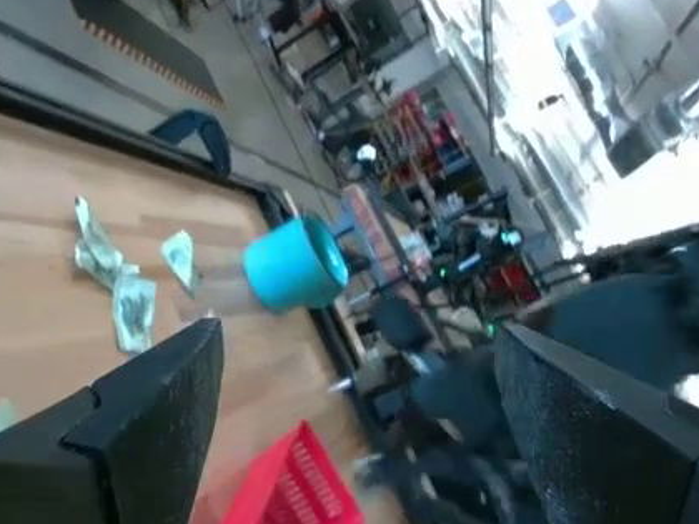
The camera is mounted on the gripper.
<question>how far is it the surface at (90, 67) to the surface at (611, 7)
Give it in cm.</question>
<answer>349.6</answer>
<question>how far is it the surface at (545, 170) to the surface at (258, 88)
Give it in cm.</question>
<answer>240.9</answer>
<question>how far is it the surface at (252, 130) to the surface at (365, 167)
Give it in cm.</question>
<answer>106.1</answer>
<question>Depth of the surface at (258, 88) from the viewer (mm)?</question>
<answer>4483</answer>
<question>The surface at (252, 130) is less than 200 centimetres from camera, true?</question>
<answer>no</answer>
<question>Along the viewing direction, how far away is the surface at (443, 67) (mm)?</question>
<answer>4339</answer>
